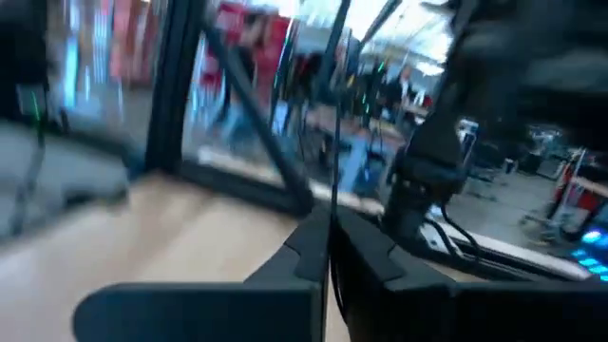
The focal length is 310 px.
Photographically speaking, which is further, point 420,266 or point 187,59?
point 187,59

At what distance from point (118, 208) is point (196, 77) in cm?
19.5

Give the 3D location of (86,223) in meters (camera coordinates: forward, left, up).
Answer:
(0.298, 0.209, -0.051)

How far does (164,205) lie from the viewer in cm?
37.7

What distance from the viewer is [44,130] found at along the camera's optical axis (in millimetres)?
449

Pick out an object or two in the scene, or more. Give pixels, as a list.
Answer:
- thin dark strip [334,182]

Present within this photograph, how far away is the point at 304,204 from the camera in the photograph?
44.0 cm

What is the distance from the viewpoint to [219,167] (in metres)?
0.490

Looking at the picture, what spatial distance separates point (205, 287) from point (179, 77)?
0.427m

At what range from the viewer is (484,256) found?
17.97 inches

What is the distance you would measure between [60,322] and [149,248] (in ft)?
0.325

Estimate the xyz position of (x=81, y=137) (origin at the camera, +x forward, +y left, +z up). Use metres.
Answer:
(0.458, 0.330, 0.051)

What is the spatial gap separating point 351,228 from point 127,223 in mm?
307

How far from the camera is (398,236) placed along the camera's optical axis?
0.432 meters

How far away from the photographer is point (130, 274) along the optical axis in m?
0.252

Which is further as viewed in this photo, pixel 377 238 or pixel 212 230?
pixel 212 230

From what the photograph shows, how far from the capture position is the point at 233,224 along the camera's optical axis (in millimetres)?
380
